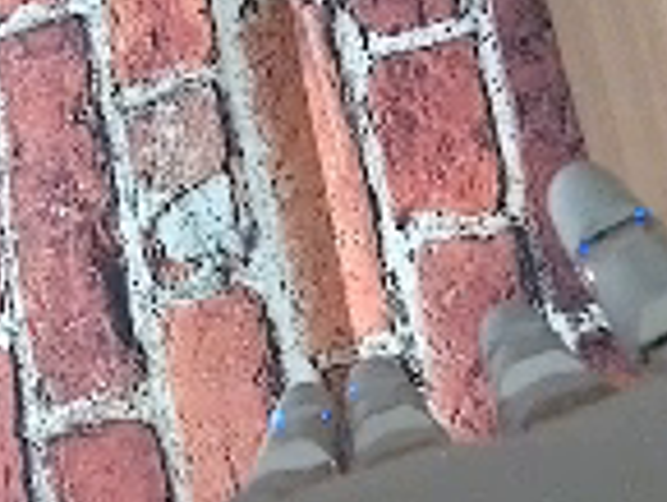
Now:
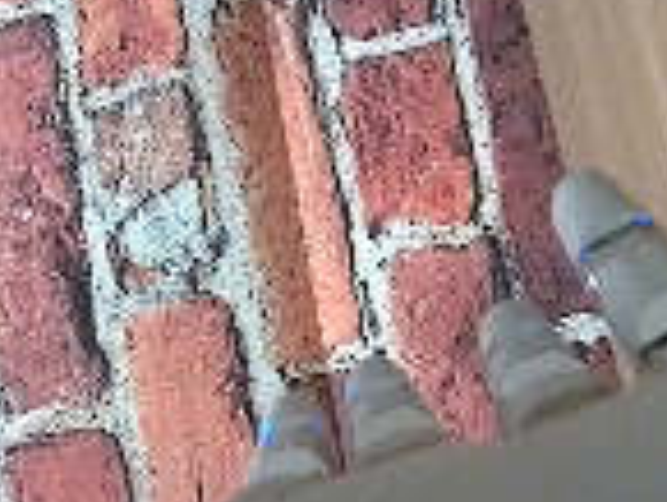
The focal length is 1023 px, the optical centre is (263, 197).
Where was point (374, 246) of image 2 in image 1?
[403, 237]
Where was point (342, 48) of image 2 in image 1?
[369, 43]
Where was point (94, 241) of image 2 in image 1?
[128, 237]
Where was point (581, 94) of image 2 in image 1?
[605, 87]
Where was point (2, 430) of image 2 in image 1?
[42, 421]
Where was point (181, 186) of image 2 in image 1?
[213, 181]
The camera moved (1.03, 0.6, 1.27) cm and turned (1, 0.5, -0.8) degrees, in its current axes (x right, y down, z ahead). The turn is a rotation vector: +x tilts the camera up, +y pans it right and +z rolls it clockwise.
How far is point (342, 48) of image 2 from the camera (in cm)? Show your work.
Same point in image 1: (369, 43)
Lens distortion: small, but non-square pixels can throw off triangulation
Depth ≈ 52.2 cm
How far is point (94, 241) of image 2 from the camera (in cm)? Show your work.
Same point in image 1: (128, 237)
Lens distortion: small
Without the rotation = (128, 237) rotated by (-1, -0.5, 0.8) degrees = (118, 253)
Shift in x = 118 - 94 = 24 px
Pixels from centre = 118 - 263 = -145 px
Depth = (focal length * move right - pixels from centre * move ahead) / shift = (1023 * 1.03 - (-145) * 1.27) / 24 = (1053.69 - (-184.15)) / 24 = 1237.84 / 24 = 51.6 cm
